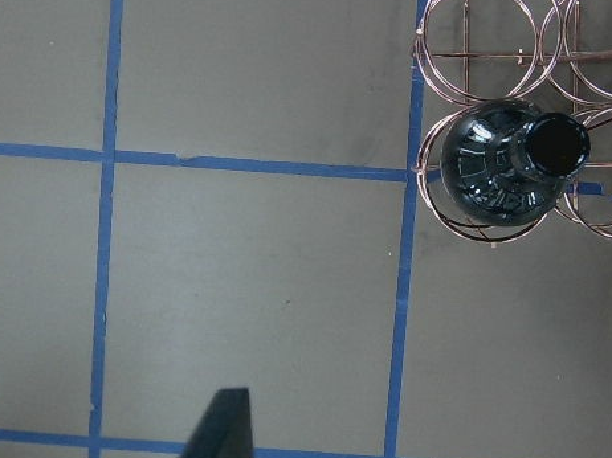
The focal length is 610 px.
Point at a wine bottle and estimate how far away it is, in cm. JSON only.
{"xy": [515, 154], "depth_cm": 25.3}
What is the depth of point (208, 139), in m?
0.493
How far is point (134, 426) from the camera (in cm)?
50.7
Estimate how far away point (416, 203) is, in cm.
49.6
